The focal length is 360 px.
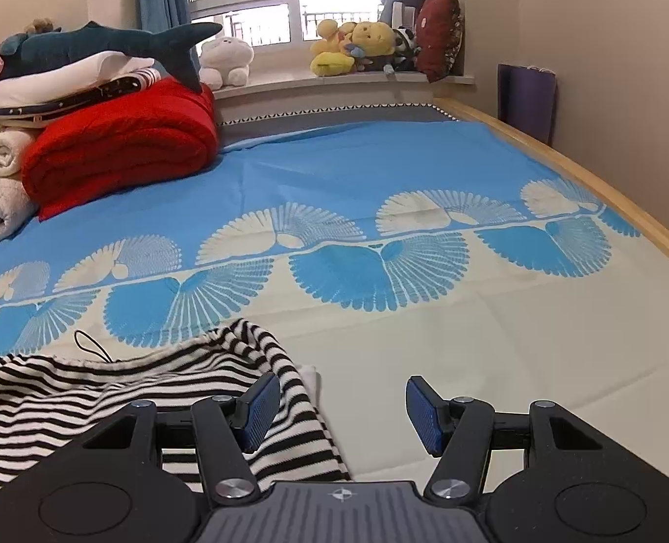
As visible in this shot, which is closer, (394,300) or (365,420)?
(365,420)

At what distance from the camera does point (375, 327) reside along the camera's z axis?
0.407 meters

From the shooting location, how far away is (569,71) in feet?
3.060

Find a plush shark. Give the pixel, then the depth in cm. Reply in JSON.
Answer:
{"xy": [102, 46], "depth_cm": 76.7}

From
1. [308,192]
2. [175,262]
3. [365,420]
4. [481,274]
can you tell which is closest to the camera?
[365,420]

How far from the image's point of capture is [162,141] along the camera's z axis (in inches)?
31.18

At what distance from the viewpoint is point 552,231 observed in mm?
545

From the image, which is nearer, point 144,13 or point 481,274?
point 481,274

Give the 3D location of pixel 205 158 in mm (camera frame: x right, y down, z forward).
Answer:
(-335, -295, 881)

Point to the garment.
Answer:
[102, 409]

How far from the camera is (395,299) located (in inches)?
17.43

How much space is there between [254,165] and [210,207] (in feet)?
0.692

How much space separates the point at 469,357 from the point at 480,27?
1.351 m

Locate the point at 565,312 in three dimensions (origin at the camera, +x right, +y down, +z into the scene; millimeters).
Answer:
(292, 47, 397)

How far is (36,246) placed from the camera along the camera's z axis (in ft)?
2.228

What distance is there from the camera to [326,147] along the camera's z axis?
932 millimetres

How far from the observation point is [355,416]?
0.318 m

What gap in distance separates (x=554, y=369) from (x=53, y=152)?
112.0 cm

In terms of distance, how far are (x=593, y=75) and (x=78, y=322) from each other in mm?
1459
